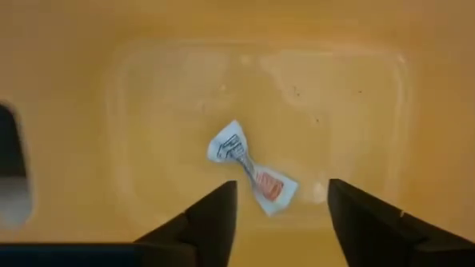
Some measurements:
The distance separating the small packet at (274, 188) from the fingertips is 6 cm.
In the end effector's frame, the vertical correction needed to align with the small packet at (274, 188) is 3 cm down.
